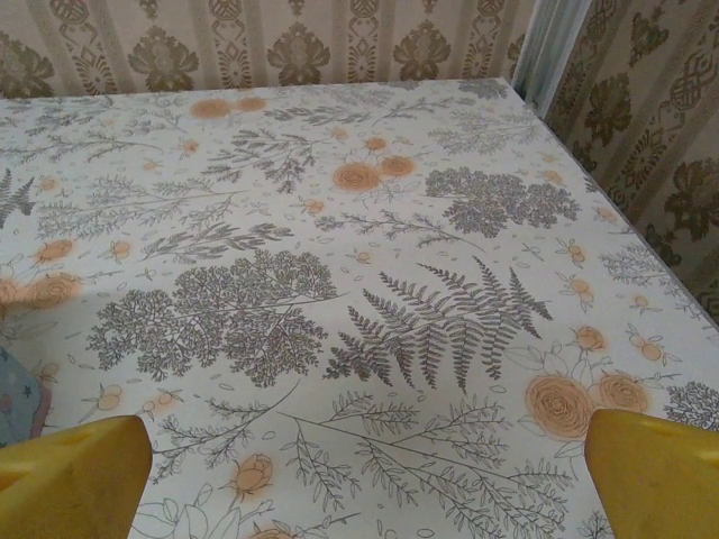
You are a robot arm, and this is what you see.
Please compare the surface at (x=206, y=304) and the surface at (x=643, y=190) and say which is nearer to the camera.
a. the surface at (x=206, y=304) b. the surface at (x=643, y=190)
a. the surface at (x=206, y=304)

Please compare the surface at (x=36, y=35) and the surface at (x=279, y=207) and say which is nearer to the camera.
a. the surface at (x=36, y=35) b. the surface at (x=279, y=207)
b. the surface at (x=279, y=207)

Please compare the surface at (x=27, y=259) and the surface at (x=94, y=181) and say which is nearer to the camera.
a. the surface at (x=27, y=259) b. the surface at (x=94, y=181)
a. the surface at (x=27, y=259)

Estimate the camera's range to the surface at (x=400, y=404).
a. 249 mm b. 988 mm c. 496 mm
a. 249 mm

